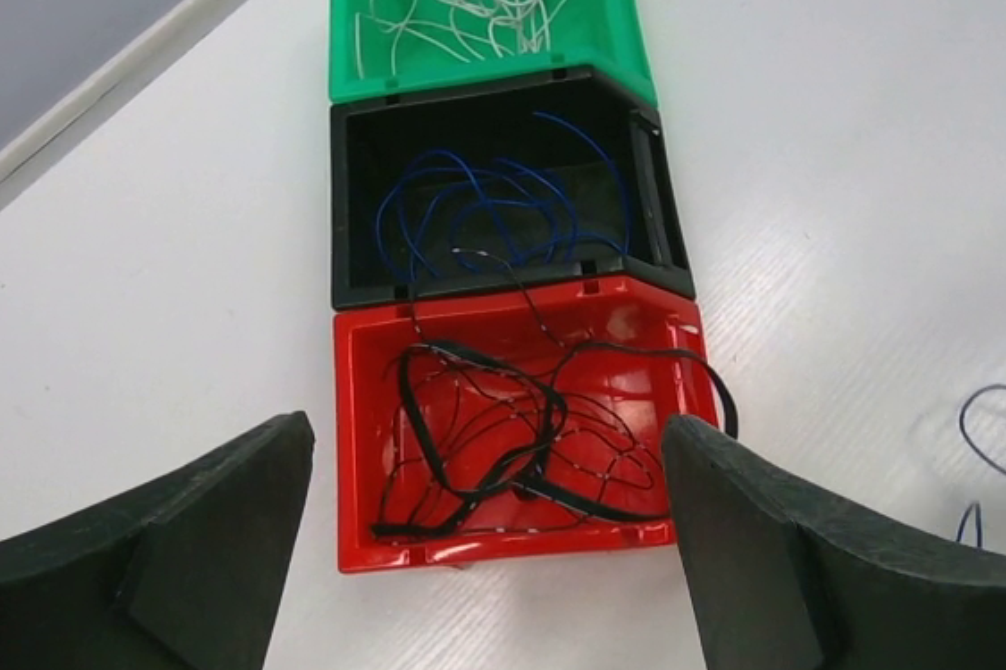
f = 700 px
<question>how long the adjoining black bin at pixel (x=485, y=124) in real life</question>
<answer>18.1 centimetres</answer>
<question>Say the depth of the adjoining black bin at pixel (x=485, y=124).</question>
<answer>38.7 centimetres</answer>
